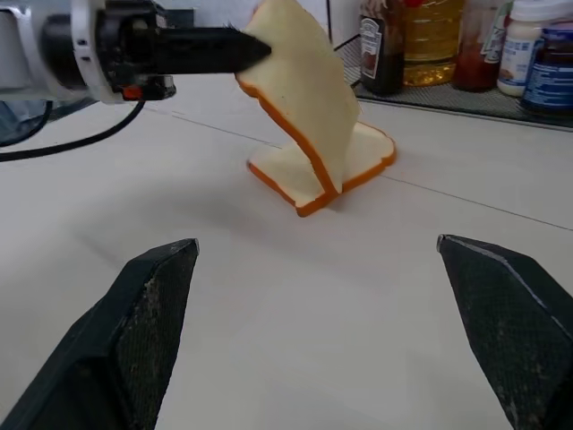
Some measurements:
Of the surface at (341, 206) and the surface at (291, 22), the one with the larger depth is the surface at (341, 206).
When the surface at (525, 417) and the surface at (359, 189) are compared by camera distance, the farther is the surface at (359, 189).
In this photo, of the surface at (303, 215) and the surface at (253, 60), the more distant one is the surface at (303, 215).
The z-distance from the camera to the surface at (268, 202) is 33.6 cm.
The segment joining the surface at (359, 189) and the surface at (341, 206) has a length of 2.9 cm.
